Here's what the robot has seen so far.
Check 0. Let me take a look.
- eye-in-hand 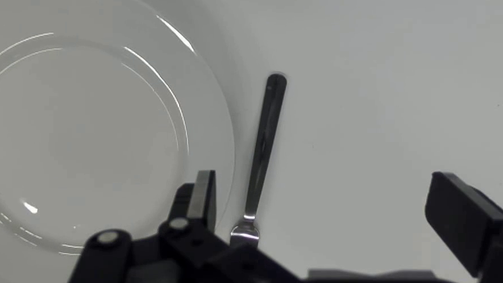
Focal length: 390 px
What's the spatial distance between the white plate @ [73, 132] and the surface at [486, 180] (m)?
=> 0.346 m
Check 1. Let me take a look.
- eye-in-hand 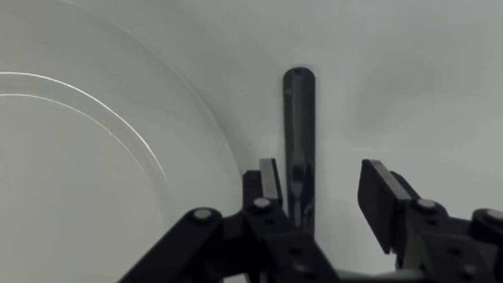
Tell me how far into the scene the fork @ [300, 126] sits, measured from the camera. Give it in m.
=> 0.193 m
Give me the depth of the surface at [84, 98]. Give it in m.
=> 0.196 m
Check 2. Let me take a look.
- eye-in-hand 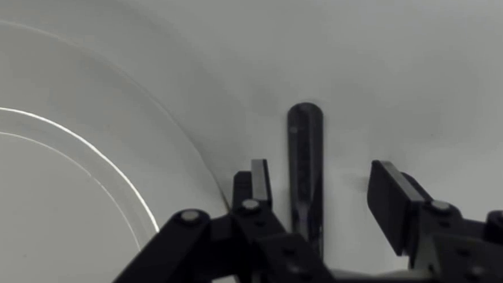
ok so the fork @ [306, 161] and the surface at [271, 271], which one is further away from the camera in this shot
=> the fork @ [306, 161]
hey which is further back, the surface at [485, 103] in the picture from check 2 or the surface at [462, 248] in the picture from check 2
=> the surface at [485, 103] in the picture from check 2
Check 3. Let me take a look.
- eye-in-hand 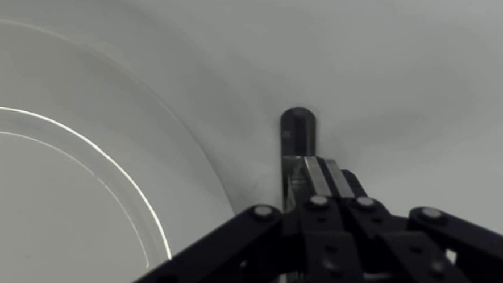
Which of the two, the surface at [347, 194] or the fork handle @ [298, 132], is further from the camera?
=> the fork handle @ [298, 132]
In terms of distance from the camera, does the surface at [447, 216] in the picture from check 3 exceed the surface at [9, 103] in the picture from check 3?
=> no
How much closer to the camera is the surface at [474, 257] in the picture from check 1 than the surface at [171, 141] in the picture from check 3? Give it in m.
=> 0.079 m
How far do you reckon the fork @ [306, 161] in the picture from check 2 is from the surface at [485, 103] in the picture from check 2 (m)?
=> 0.080 m
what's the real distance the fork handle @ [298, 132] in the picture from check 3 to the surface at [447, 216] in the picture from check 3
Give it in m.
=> 0.069 m
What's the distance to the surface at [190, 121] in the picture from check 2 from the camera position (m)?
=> 0.176 m
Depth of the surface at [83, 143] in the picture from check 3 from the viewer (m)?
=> 0.175 m
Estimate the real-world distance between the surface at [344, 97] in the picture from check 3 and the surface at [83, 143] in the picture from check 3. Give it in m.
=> 0.118 m
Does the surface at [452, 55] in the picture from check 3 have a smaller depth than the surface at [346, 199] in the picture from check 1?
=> yes
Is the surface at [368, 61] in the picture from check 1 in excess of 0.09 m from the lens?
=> yes
